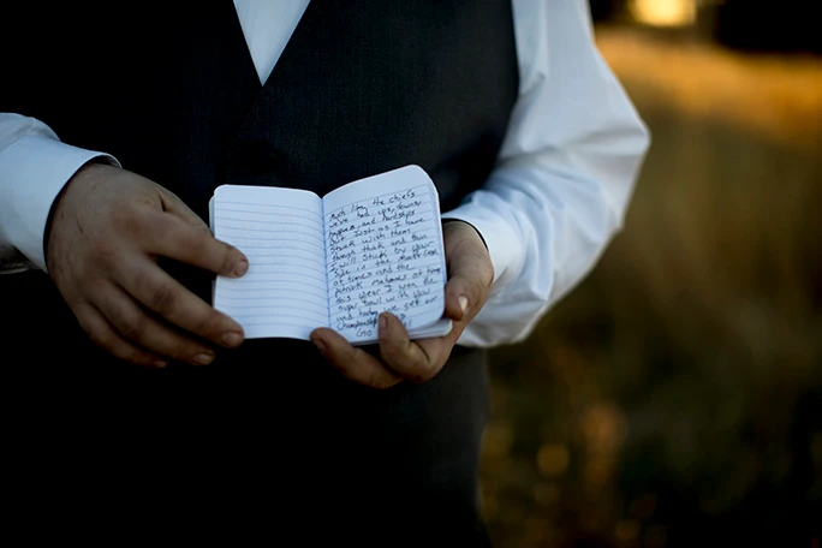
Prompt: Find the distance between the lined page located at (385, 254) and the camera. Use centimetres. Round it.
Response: 63 cm.

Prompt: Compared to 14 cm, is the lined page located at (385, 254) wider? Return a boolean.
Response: False

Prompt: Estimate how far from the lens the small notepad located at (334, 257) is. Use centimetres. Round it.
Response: 65 cm.

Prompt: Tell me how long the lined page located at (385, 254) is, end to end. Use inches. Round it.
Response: 5 in.

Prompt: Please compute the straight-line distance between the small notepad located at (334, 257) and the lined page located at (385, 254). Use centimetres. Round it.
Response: 4 cm.

